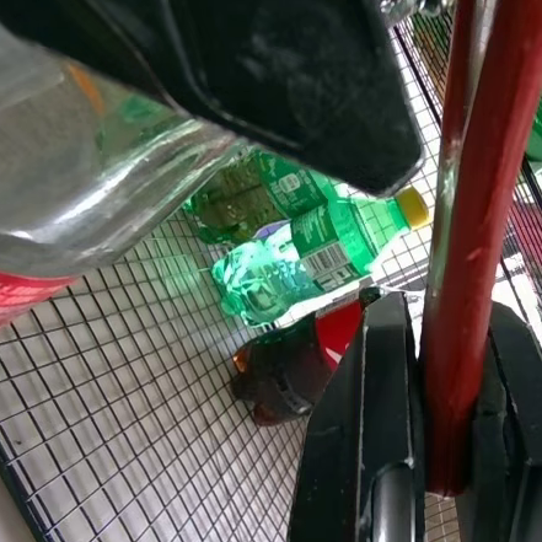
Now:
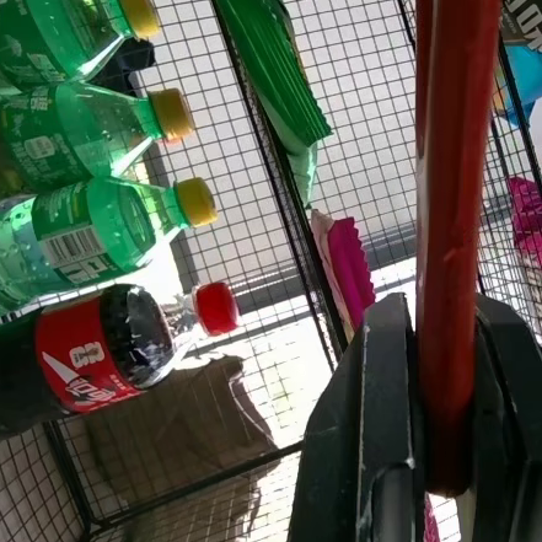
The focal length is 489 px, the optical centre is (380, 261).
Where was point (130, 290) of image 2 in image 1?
[380, 292]
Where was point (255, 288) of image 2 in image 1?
hidden
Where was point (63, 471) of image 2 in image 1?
hidden
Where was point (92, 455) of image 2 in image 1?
hidden
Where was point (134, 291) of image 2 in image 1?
[381, 292]
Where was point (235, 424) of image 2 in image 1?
hidden
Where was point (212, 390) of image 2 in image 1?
hidden
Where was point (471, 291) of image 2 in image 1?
on the gripper
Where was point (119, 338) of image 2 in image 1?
hidden
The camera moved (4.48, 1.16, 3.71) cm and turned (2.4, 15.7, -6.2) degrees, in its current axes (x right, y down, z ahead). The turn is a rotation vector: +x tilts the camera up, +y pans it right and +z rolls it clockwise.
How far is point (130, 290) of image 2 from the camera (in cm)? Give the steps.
Same point in image 1: (380, 292)
Lens distortion: small
With the camera's turn undone = (380, 292) rotated by (-2.4, -15.7, 6.2) degrees = (238, 307)
Disparity in x = 238 − 130 = 108 px
Pixels from centre = 238 − 380 = -142 px
Depth = (focal length × move right − pixels from centre × move ahead) ÷ disparity = (489 × 4.48 − (-142) × 3.71) ÷ 108 = (2190.72 − (-526.82)) ÷ 108 = 2717.54 ÷ 108 = 25.2 cm
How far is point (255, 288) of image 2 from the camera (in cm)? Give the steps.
Same point in image 1: hidden, so can't triangulate
Depth by eye ≈ 71.5 cm
